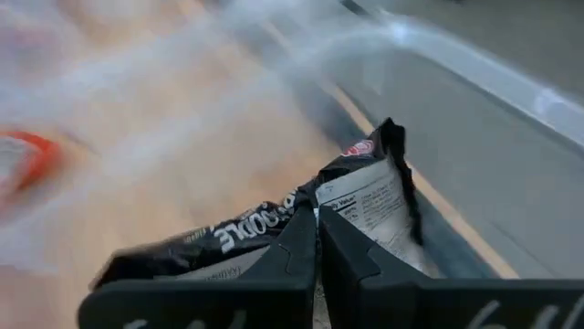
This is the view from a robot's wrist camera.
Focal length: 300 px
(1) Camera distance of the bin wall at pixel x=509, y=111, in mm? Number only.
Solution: 272
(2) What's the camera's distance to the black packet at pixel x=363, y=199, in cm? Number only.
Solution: 12.4
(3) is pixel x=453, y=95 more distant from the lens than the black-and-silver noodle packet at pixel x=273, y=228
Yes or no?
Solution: Yes
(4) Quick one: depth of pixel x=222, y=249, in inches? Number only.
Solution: 4.2
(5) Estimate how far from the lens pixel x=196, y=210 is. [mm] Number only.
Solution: 244
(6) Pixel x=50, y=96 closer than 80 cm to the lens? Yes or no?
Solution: Yes
